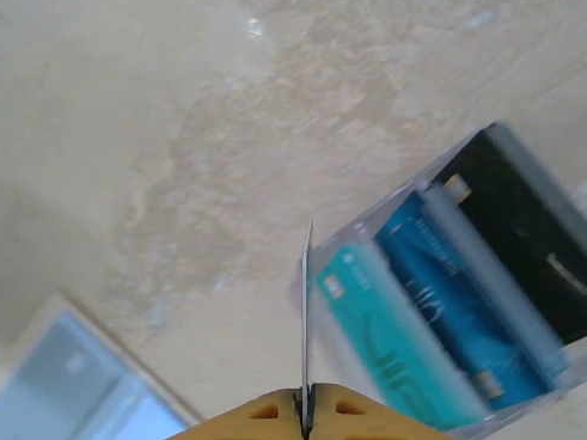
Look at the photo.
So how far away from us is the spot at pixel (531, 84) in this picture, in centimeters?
26.0 centimeters
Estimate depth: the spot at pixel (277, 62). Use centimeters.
30.1 centimeters
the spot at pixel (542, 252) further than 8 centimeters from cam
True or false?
true
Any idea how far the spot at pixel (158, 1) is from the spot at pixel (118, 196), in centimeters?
14.3 centimeters
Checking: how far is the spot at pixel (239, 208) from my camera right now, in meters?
0.281 meters
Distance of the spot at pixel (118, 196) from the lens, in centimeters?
30.3 centimeters
